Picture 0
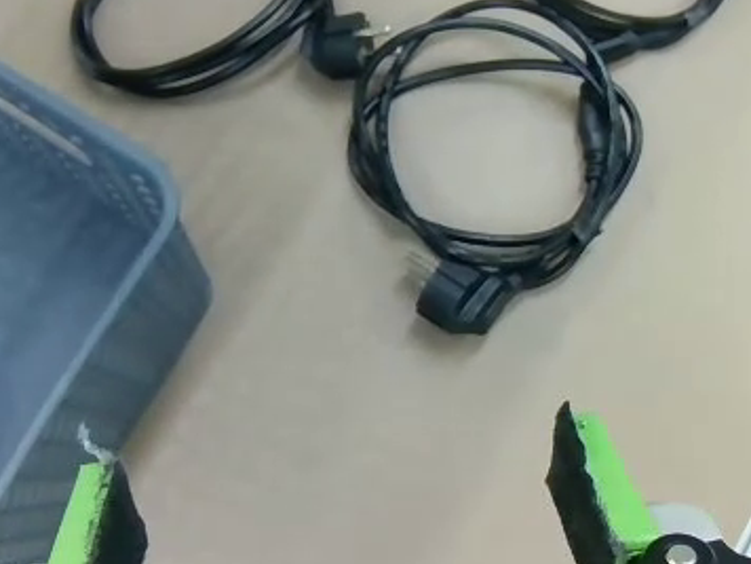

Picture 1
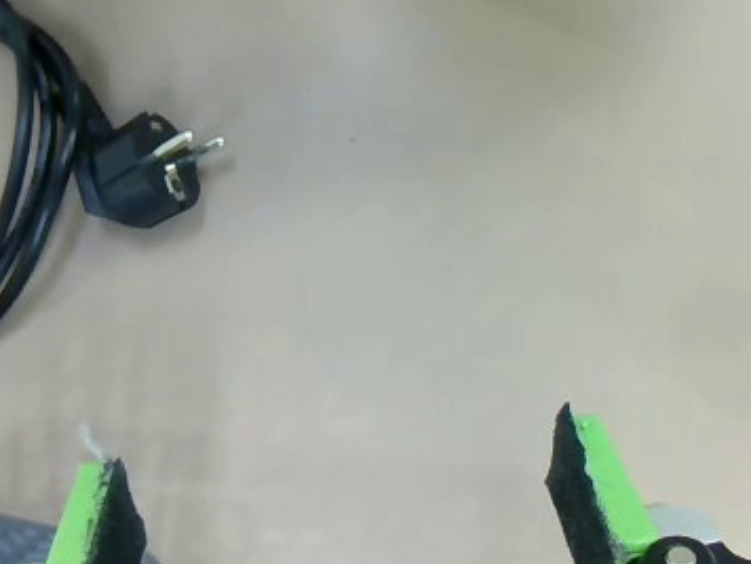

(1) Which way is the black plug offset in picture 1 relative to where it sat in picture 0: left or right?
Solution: left
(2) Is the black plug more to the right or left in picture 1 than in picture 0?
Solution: left
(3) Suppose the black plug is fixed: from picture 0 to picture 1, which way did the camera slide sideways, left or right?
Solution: right
